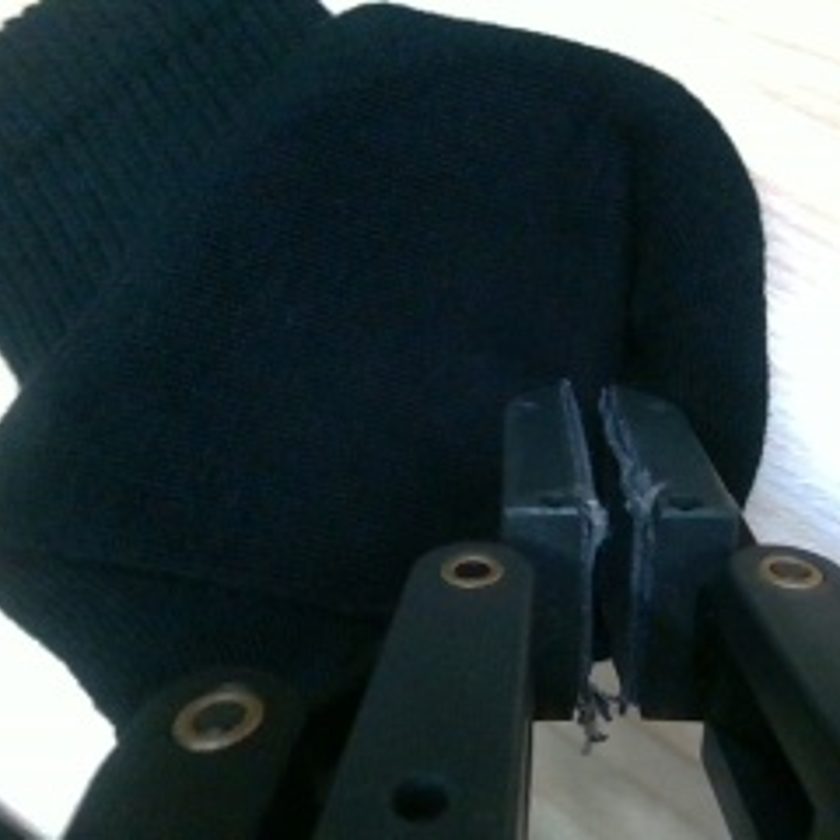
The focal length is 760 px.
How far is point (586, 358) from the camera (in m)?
0.099
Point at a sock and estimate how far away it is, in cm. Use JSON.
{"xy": [29, 155], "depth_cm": 10.1}
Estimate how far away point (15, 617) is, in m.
0.087
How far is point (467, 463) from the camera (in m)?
0.097
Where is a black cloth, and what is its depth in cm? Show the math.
Location: (453, 225)
Opposite edges: (15, 368), (762, 280)
Apparent size = √((762 − 15)² + (368 − 280)²) = 752 px
Actual size ≈ 9.9 cm
Depth = focal length × actual size / apparent size = 760 × 9.9 / 752 = 10.0 cm
